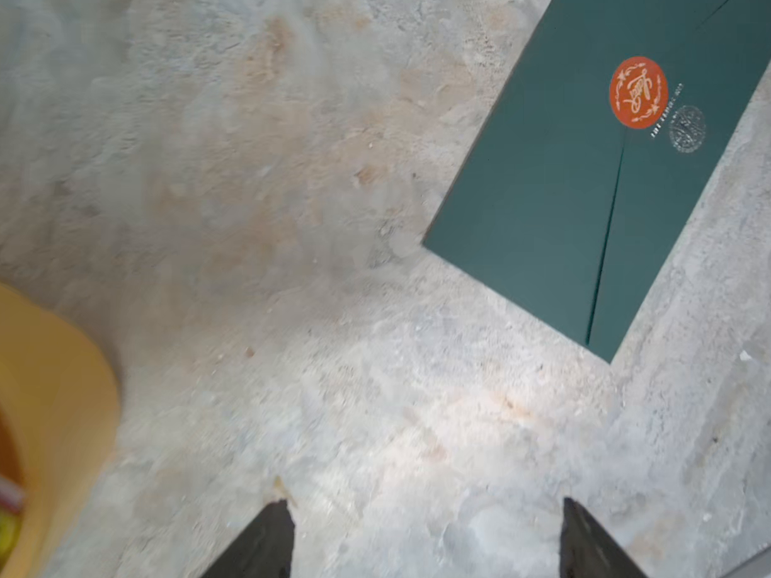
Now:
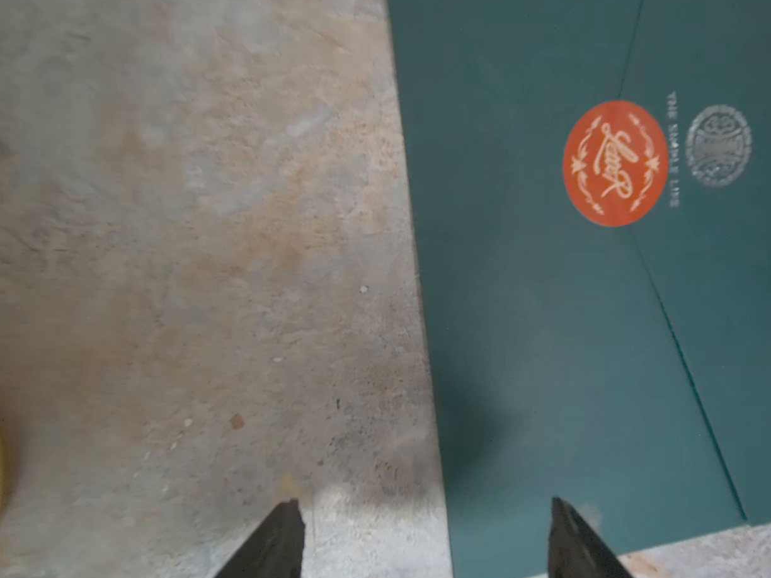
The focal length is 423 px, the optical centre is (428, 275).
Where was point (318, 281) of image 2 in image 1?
[287, 260]
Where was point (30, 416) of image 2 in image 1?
[127, 364]
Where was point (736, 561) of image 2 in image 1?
[582, 402]
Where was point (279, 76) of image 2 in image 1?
[247, 143]
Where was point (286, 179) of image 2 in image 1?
[259, 202]
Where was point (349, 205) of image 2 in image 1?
[299, 212]
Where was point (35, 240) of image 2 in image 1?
[118, 260]
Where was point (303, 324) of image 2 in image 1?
[282, 287]
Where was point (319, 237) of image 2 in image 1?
[284, 234]
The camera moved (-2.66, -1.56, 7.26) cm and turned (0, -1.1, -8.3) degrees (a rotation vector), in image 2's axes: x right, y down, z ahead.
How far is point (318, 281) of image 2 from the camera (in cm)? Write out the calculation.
Same point in image 1: (287, 260)
Lens distortion: small
Without the rotation = (287, 260) rotated by (0, 1.1, 8.3) degrees = (300, 241)
Parallax in y = 241 - 281 = -40 px
Pixels from centre = 241 - 275 = -34 px
Depth = (focal length * move down - pixels from centre * move ahead) / parallax = (423 * (-1.56) - (-34) * 7.26) / (-40) = (-659.88 - (-246.84)) / (-40) = -413.04 / (-40) = 10.3 cm
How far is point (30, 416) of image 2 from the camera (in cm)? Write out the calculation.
Same point in image 1: (127, 364)
Lens distortion: small, but non-square pixels can throw off triangulation
Depth ≈ 10.2 cm
